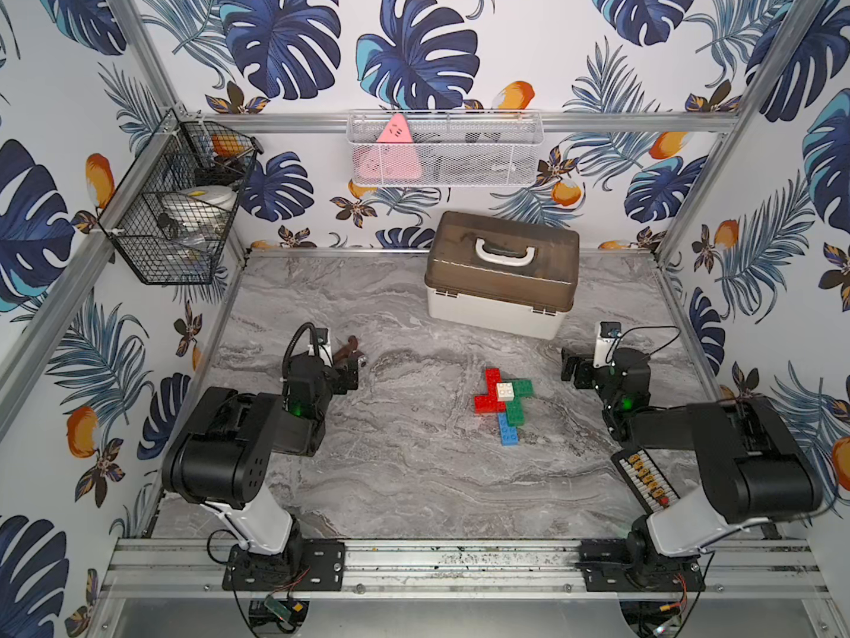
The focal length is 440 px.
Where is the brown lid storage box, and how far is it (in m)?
(484, 274), 0.918 m
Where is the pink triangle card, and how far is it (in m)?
(389, 159), 0.890 m
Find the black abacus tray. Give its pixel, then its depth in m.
(638, 467), 0.850 m
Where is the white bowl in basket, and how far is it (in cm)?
(193, 207), 81.2 cm
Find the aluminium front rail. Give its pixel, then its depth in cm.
(136, 569), 77.5 cm
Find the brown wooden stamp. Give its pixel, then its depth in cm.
(350, 350), 100.6 cm
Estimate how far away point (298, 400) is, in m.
0.751
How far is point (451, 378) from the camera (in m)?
0.994
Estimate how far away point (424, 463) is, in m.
0.879
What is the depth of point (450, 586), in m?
0.751
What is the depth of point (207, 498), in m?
0.513
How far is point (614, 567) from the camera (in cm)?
75.6
